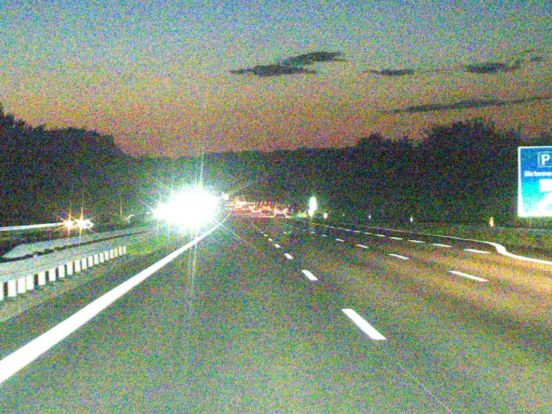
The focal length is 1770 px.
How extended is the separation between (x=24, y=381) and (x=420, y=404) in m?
3.83

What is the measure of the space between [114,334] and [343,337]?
278 centimetres

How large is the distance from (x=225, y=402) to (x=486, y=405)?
6.74 feet

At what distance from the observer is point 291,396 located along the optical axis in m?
14.6

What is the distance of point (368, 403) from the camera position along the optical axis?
14.0 meters

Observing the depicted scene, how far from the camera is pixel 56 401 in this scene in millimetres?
14062

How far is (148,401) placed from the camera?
14.1 meters

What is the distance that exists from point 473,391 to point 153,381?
284 centimetres

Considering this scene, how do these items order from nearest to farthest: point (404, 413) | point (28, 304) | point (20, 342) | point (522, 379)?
point (404, 413) → point (522, 379) → point (20, 342) → point (28, 304)

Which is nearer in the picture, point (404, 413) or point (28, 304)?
point (404, 413)

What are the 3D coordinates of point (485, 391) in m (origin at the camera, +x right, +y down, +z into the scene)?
(1.79, 1.56, 15.10)

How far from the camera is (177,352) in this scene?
61.7 feet

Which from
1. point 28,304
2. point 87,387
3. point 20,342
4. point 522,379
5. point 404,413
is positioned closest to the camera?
point 404,413

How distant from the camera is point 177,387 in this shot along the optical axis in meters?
15.3

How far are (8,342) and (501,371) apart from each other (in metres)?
6.15

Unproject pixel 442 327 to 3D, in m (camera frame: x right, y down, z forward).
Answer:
(2.18, 1.57, 23.20)

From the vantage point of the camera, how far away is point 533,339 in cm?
2103

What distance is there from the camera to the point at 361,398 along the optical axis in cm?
1440

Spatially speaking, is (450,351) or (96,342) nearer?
(450,351)

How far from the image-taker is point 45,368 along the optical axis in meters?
17.0

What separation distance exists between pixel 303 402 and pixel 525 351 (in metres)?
5.83

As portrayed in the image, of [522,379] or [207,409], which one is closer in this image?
[207,409]

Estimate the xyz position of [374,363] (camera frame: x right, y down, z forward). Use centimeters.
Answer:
(98, 155, 1760)
